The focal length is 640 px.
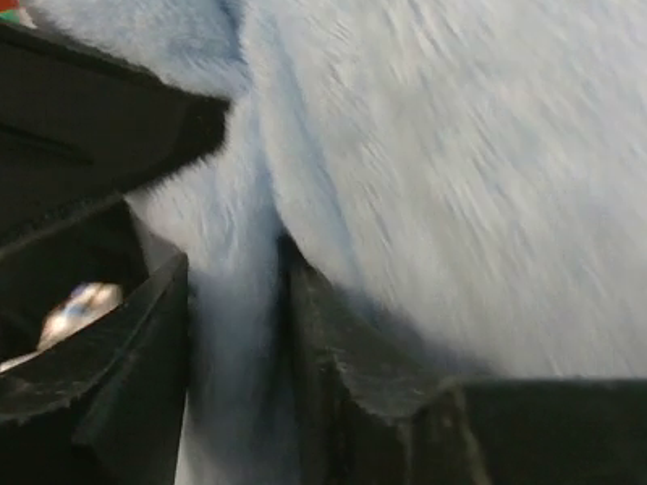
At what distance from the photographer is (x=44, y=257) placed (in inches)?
5.50

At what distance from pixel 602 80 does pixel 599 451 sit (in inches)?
1.84

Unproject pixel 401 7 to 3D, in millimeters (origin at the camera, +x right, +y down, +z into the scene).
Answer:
(12, -36, 97)

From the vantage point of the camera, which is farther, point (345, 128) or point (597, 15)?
point (345, 128)

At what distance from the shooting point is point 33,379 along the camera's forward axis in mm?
77

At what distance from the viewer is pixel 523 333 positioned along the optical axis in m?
0.097

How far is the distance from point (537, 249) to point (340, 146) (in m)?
0.047

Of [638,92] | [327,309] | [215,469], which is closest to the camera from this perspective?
[638,92]

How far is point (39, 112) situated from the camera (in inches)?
5.21

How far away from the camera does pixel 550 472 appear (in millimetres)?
33

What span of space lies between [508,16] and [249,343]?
87 millimetres

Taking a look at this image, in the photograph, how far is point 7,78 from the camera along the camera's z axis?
0.426ft

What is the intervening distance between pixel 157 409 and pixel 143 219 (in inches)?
2.29

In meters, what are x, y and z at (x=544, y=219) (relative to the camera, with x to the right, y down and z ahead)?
(0.028, -0.003, 0.085)

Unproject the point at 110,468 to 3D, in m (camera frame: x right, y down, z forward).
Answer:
(-0.023, 0.025, 0.070)

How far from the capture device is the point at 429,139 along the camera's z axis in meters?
0.103

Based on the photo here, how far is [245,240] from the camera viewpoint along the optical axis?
138 millimetres

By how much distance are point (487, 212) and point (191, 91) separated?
0.239 feet

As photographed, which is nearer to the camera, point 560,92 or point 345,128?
point 560,92

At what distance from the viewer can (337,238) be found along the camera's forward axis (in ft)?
0.428

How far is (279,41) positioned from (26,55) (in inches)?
2.17

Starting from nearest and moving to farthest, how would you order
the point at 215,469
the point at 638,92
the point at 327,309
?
the point at 638,92 < the point at 327,309 < the point at 215,469

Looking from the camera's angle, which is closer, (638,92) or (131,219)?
(638,92)
